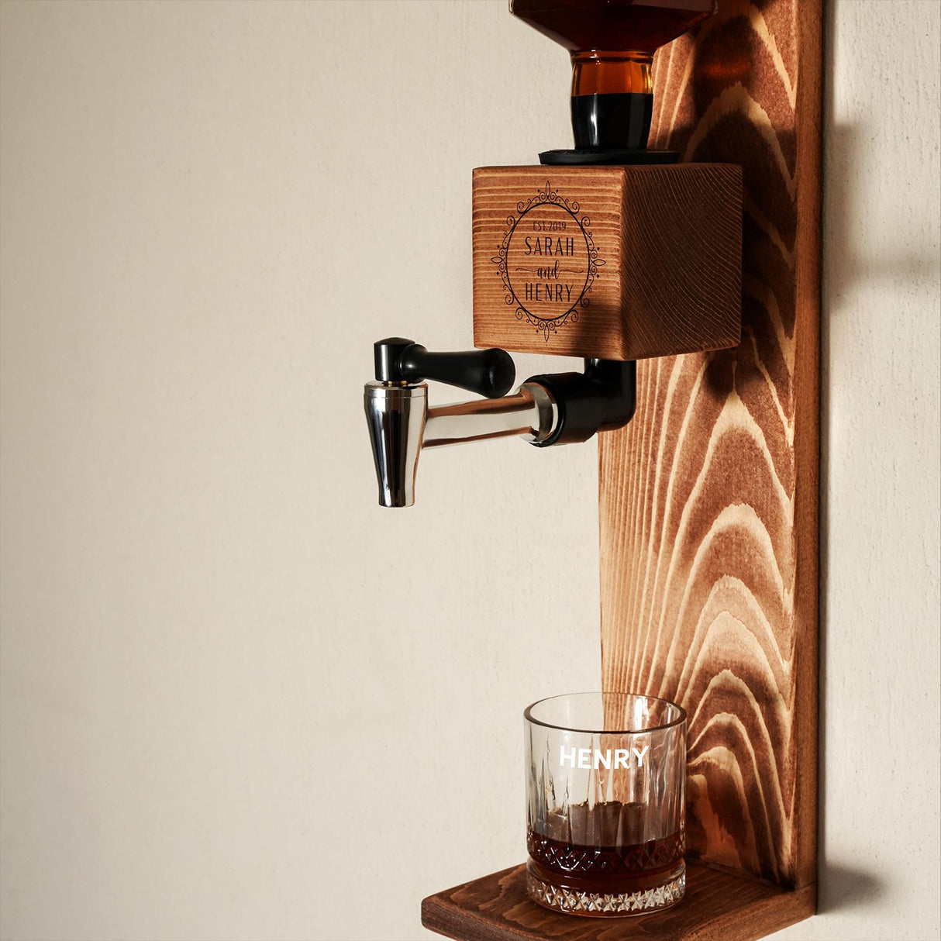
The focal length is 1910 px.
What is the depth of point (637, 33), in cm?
91.3
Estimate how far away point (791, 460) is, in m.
0.95
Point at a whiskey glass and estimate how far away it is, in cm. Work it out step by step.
Pixel: (605, 804)
Endpoints: (603, 693), (607, 915)
Size in pixels = √((607 - 603)² + (915 - 693)²) = 222 px
Actual size ≈ 11.1 cm
Depth = focal length · actual size / size in pixels = 1910 · 11.1 / 222 = 95.5 cm
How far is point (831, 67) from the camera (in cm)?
94.9
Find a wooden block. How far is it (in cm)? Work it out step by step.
Pixel: (607, 260)
Endpoints: (473, 260), (741, 258)
Size in pixels = √((741 - 473)² + (260 - 258)²) = 268 px
Actual size ≈ 12.9 cm
Depth = focal length · actual size / size in pixels = 1910 · 12.9 / 268 = 91.9 cm
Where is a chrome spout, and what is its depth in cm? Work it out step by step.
Pixel: (442, 426)
Endpoints: (373, 443), (553, 404)
Size in pixels = √((553 - 373)² + (443 - 404)²) = 184 px
Actual size ≈ 8.7 cm
Depth = focal length · actual size / size in pixels = 1910 · 8.7 / 184 = 90.3 cm
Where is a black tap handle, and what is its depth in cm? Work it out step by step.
Pixel: (445, 367)
Endpoints: (375, 357), (515, 377)
Size in pixels = √((515 - 375)² + (377 - 357)²) = 141 px
Actual size ≈ 6.6 cm
Depth = focal length · actual size / size in pixels = 1910 · 6.6 / 141 = 89.4 cm
